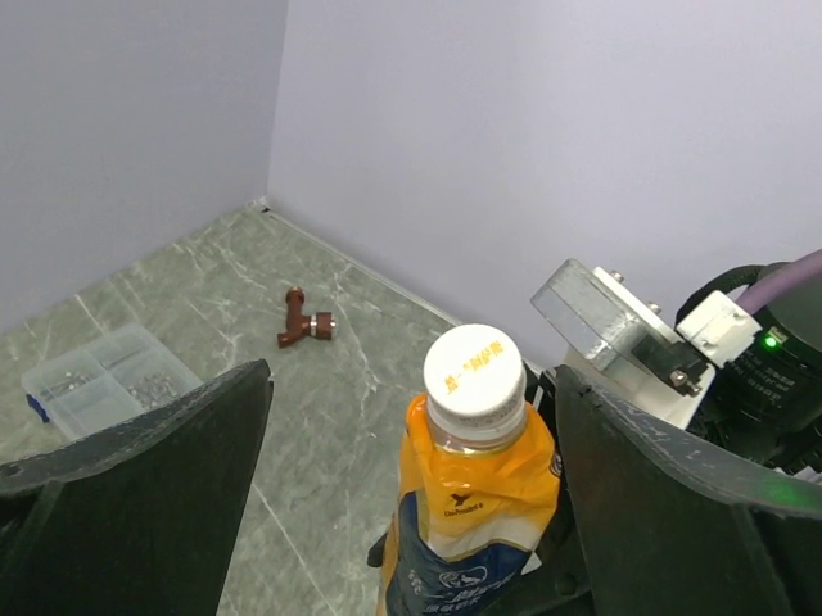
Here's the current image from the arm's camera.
If objects in the photo were listed from top to bottom, which of the white cap located at column 474, row 372 or the bottle located at column 478, row 488 would come later?
the bottle

With a dark bar growing down from the image's top, would the bottle located at column 478, row 488 stay uncovered longer than the white cap located at column 474, row 372?
yes

